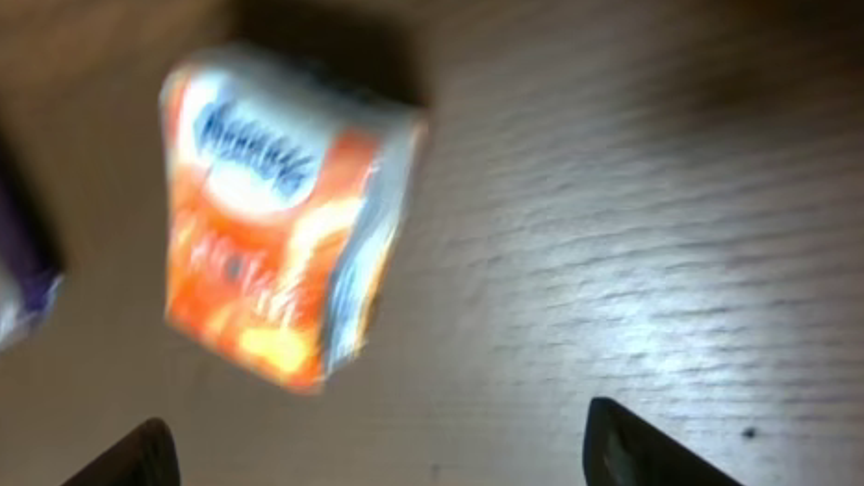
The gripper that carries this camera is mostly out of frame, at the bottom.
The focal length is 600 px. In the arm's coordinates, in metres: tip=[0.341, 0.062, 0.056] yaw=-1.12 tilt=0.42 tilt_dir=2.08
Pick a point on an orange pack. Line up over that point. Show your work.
Orange pack: pixel (288, 153)
Going straight down, the gripper lands at: (478, 270)
Gap right in the image ~ -0.033 m
Gap up in the image ~ 0.036 m
Image right, in the arm's axes = (cos(yaw), sin(yaw)) = (cos(-1.12), sin(-1.12)) = (0.436, -0.900)
Image up, in the arm's axes = (-sin(yaw), cos(yaw)) = (0.900, 0.436)
Move = gap right * image right + gap up * image up = -0.033 * (0.436, -0.900) + 0.036 * (0.900, 0.436) = (0.018, 0.045) m
New position = tip + move = (0.341, 0.062) + (0.018, 0.045) = (0.359, 0.107) m
Length of the move = sqrt(0.018**2 + 0.045**2) = 0.048 m
Lined up to begin with (within 0.02 m)? 0.048 >= 0.02, so no
